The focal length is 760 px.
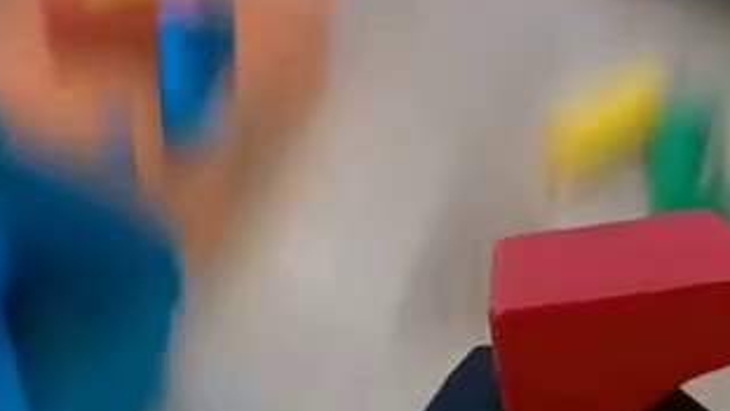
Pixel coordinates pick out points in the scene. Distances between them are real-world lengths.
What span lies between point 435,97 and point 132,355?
19.6 centimetres

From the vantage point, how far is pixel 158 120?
1.047ft

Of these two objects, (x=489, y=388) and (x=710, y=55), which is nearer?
(x=489, y=388)

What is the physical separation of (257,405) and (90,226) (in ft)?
0.270

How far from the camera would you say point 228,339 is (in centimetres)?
27.7

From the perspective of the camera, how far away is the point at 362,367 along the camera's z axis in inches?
10.86

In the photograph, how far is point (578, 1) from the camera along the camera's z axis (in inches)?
17.37

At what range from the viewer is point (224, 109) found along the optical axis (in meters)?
0.319

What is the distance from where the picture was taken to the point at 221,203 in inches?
12.35

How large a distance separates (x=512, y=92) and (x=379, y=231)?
116 millimetres

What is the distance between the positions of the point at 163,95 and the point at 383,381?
0.467ft

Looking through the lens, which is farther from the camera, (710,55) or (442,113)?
(710,55)

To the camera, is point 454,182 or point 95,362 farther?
point 454,182

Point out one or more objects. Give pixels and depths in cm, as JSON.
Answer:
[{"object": "red block", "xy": [630, 334], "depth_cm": 7.5}]

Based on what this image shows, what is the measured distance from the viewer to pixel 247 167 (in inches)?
12.93

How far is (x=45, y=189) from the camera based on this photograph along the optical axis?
22.8 cm

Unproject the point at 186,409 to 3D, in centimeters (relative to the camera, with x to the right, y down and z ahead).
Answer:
(-5.9, 6.9, 25.8)

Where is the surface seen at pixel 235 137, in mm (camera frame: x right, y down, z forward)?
(-53, -28, 331)
